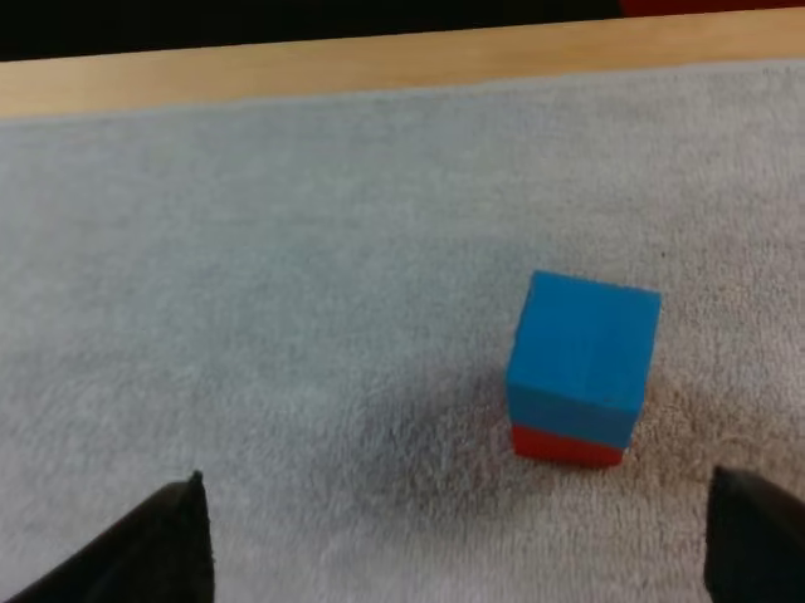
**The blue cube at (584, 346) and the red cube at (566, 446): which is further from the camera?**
The red cube

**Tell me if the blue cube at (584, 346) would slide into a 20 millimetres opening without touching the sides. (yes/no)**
No

